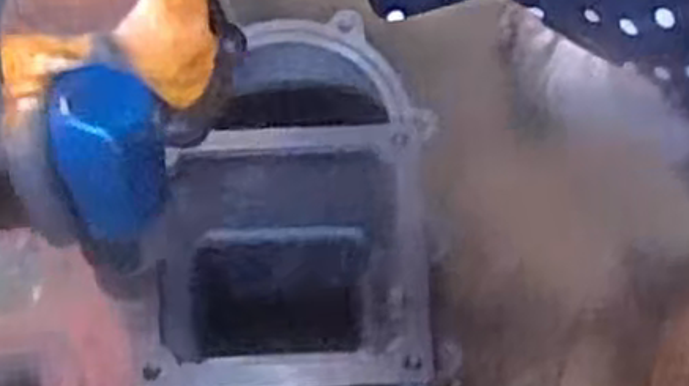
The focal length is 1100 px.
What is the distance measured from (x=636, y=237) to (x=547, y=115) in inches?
4.00

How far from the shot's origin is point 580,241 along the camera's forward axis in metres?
0.745

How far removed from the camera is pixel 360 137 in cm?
62.3

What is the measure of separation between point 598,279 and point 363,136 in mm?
219

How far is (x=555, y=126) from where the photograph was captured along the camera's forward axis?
2.472ft

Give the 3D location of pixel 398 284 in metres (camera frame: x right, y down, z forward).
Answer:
(0.030, 0.051, 0.604)

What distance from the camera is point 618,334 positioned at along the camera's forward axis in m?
0.735

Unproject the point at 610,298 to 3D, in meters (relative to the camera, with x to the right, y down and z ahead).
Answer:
(0.180, 0.072, 0.740)

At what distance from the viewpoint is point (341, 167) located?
61.9 cm

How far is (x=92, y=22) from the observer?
1.189ft

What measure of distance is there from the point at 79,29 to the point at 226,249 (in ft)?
0.906

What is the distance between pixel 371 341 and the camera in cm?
59.6

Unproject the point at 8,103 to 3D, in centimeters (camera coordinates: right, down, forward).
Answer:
(-12.0, -3.2, 39.3)

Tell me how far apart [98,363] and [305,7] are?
0.405m

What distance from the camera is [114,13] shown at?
358 millimetres

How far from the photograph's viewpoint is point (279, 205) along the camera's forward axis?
61.9 cm

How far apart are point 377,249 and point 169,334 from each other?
12.4 centimetres
